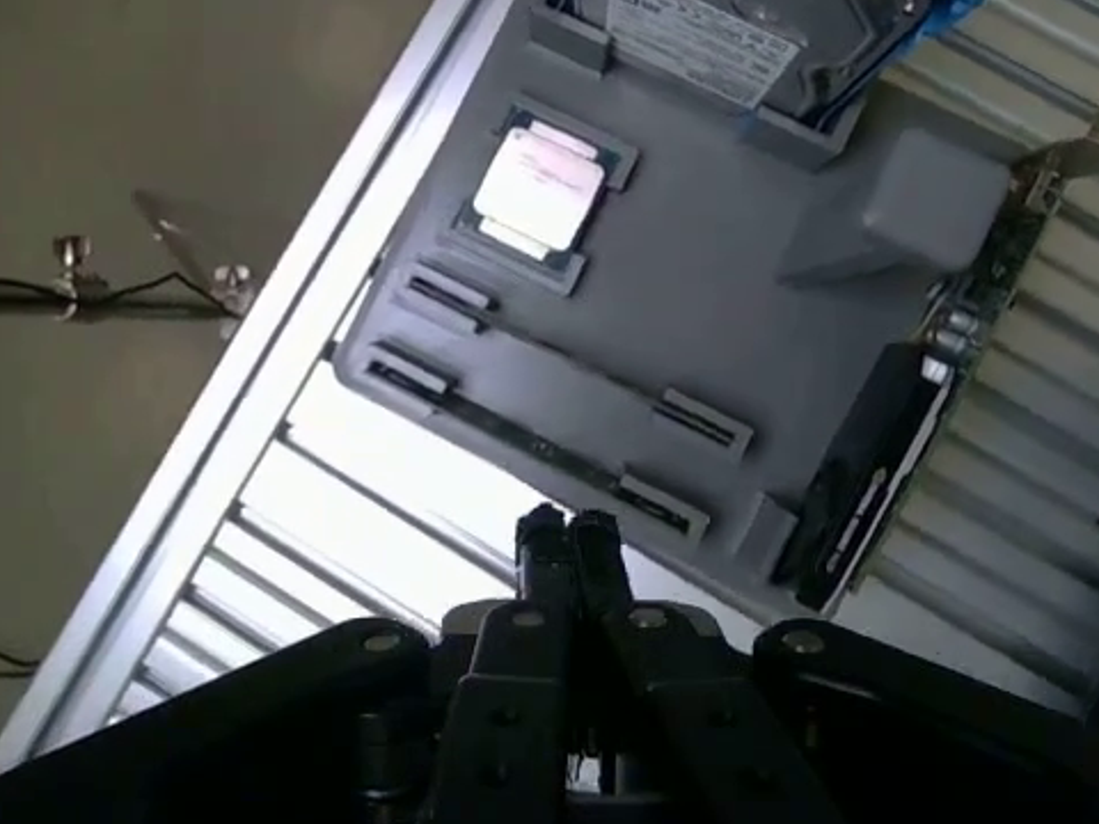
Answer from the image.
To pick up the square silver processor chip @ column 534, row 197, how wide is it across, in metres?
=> Roughly 0.04 m.
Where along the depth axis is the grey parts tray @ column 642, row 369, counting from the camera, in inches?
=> Roughly 14 in from the viewpoint.
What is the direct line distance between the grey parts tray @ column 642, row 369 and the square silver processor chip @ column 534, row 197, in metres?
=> Somewhere around 0.08 m.
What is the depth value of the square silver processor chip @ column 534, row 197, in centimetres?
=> It's roughly 35 cm from the lens.
